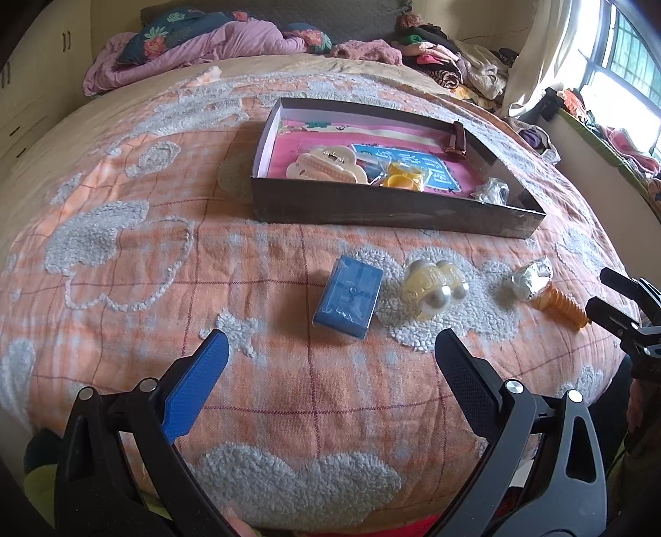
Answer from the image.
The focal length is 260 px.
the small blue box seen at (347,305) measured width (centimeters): 3.0
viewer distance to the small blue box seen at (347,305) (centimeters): 13.9
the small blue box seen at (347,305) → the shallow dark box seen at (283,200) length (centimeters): 8.9
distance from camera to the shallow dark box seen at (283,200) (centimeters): 17.7
